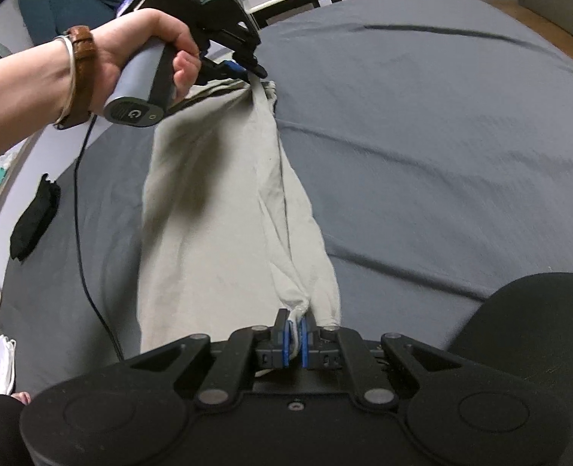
### Note to self: check how much farther pixel (221, 216) is from the camera than pixel (433, 180). (Unit: metres) Reply in plain English.
I'd say 0.045 m.

### How far is pixel (267, 68) from where the picture was taken? (Unit: metres) Reply in plain English.
Estimated at 0.372 m.

### how far away is pixel (158, 220) from the camera in this shot
(Unit: metres) Reply in plain English.
Maybe 0.276 m.

### Pixel (236, 195) is how far from pixel (345, 297)? (Unit: metres) Reply in plain English.
Best guess: 0.131 m.

### In this picture, how far from the camera is pixel (260, 282)? (Unit: metres) Reply in plain English.
It's 0.176 m away.

### Estimate depth: pixel (345, 297). (Unit: metres) Reply in plain English.
0.180 m, roughly.

### Let me know the depth of pixel (236, 195). (Unit: metres) Reply in plain English.
Roughly 0.247 m.

